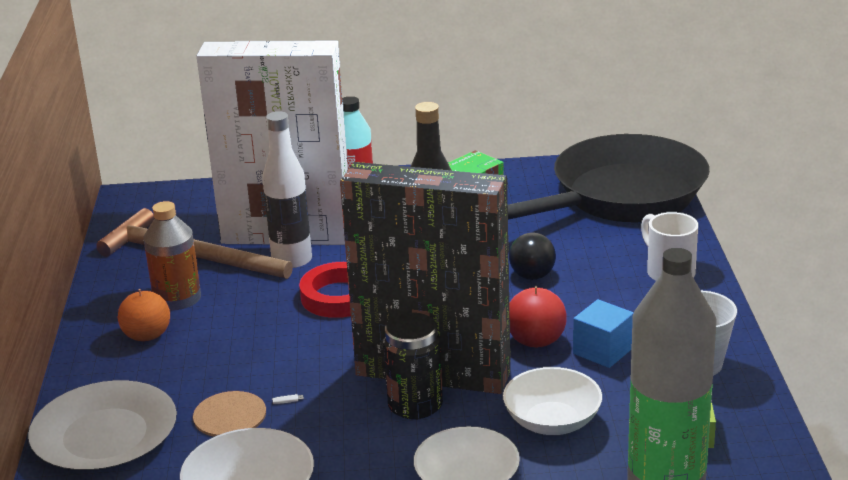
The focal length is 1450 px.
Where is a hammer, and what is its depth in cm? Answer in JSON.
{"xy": [203, 249], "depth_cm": 213.8}
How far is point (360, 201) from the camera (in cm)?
174.2
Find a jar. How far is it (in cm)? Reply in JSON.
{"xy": [413, 365], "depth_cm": 174.3}
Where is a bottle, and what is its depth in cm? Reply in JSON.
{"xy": [172, 258], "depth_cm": 199.5}
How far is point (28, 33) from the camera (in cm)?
200.0
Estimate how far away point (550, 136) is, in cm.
459.2
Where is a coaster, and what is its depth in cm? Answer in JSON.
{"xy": [229, 412], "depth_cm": 181.3}
